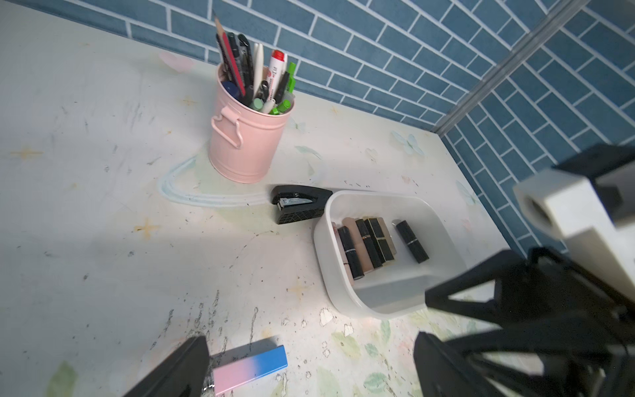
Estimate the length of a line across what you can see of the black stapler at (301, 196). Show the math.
True span ≈ 4.9 cm
Edges: (300, 185), (305, 219)
Span in the image = √((305 - 300)² + (219 - 185)²) = 34 px
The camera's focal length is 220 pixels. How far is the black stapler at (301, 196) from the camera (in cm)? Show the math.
Distance from the camera = focal length × true span / span in the image = 220 × 4.9 / 34 = 31.7 cm
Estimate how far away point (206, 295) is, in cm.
23.9
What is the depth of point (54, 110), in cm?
26.4
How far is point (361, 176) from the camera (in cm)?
46.3
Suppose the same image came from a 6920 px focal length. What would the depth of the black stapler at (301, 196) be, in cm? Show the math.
Distance from the camera = focal length × true span / span in the image = 6920 × 4.9 / 34 = 997.3 cm
